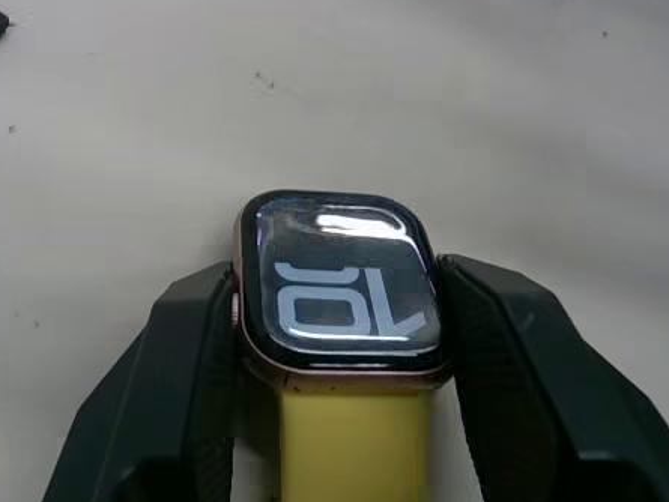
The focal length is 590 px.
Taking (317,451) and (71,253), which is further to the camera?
(71,253)

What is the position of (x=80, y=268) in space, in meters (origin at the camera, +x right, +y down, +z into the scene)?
(-0.047, 0.003, 0.108)

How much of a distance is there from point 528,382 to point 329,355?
29 mm

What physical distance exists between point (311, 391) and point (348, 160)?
65mm

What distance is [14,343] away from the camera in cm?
9.8

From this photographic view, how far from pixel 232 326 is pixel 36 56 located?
8.6 centimetres

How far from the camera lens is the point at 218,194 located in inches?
4.91

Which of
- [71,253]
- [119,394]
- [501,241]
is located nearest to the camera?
[119,394]

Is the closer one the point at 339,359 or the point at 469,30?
the point at 339,359

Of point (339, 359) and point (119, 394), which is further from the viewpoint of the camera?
point (339, 359)

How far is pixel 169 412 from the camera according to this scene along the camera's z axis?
61 mm

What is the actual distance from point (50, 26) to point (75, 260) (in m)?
0.065

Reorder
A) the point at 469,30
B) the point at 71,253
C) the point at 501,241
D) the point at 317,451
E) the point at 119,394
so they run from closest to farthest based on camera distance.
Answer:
the point at 119,394
the point at 317,451
the point at 71,253
the point at 501,241
the point at 469,30

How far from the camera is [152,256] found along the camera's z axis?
4.48 inches

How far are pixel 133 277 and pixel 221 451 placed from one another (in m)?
0.047

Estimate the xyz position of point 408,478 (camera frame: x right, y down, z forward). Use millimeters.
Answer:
(11, 33, 88)

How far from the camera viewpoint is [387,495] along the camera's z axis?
0.284ft

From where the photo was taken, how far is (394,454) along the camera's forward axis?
0.293 feet

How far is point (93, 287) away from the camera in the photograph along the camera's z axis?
107 mm

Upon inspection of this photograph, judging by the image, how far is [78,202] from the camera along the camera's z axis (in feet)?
0.375

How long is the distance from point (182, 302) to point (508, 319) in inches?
1.68

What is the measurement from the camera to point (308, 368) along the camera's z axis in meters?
0.086

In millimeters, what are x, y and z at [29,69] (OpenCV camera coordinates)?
(-69, -41, 128)
